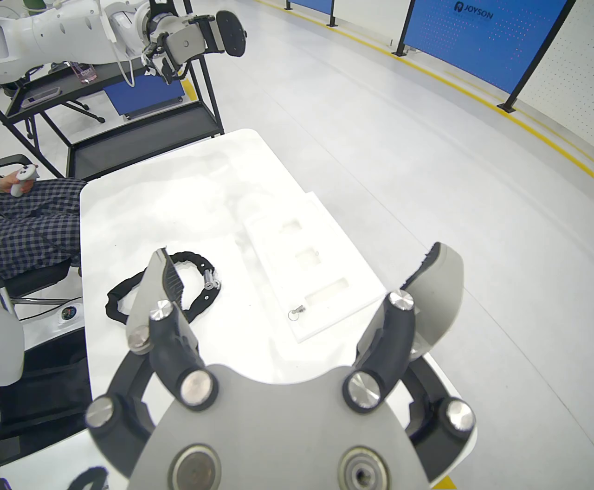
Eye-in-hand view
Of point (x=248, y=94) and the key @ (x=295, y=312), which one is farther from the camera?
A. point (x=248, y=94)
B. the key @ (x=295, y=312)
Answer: A
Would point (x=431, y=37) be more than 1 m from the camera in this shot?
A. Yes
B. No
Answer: A
